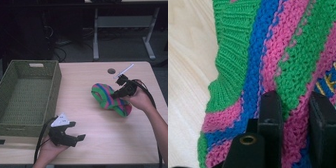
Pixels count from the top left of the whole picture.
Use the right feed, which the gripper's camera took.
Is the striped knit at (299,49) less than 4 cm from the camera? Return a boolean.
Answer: False
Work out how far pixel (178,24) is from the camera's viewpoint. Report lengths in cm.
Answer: Roughly 24.3 cm
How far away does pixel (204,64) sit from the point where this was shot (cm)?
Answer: Roughly 22.2 cm
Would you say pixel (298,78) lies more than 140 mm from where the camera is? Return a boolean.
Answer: False
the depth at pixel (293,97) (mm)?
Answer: Roughly 90 mm
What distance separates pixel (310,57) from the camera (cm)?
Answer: Roughly 9.3 cm
